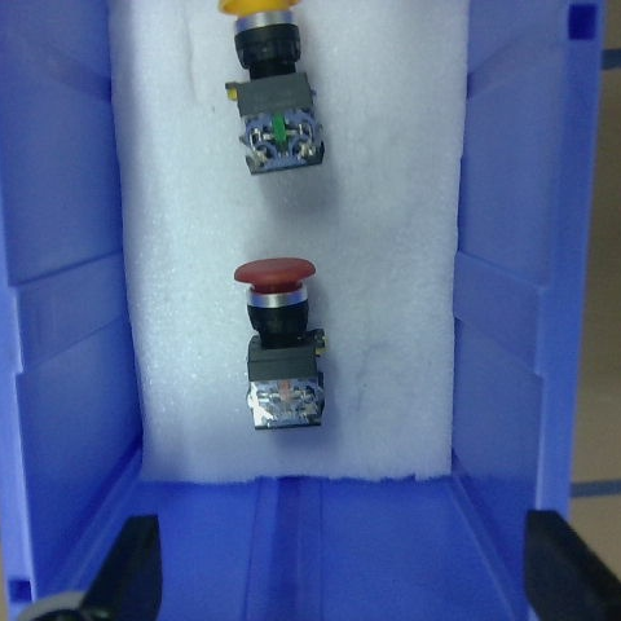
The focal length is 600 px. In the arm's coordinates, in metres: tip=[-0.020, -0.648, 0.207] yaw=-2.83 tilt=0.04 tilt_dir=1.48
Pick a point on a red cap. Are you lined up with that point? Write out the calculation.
Red cap: at (268, 274)
Spot straight below the gripper: (323, 393)
Offset right in the image ≈ -0.024 m
Offset up in the image ≈ 0.057 m
Image right, in the arm's axes = (cos(yaw), sin(yaw)) = (cos(-2.83), sin(-2.83)) = (-0.952, -0.307)
Image up, in the arm's axes = (-sin(yaw), cos(yaw)) = (0.307, -0.952)
Move = offset right · image right + offset up · image up = -0.024 · (-0.952, -0.307) + 0.057 · (0.307, -0.952) = (0.040, -0.047) m
Target = tip + move = (-0.020, -0.648) + (0.040, -0.047) = (0.020, -0.695) m
Distance to move = √(0.040² + (-0.047)²) = 0.062 m
Lined up (within 0.02 m)? 0.062 ≥ 0.02, so no
